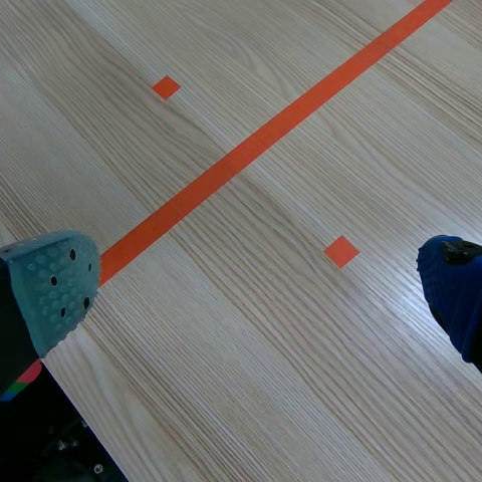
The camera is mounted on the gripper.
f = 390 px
the red square located at (341, 250) how wide
(A) 0.4 cm
(B) 0.9 cm
(C) 1.9 cm
(D) 4.1 cm
-> (C)
Need depth of the red square located at (341, 250) from the camera.
(A) 30.1 cm
(B) 14.7 cm
(C) 10.3 cm
(D) 21.1 cm
-> (A)
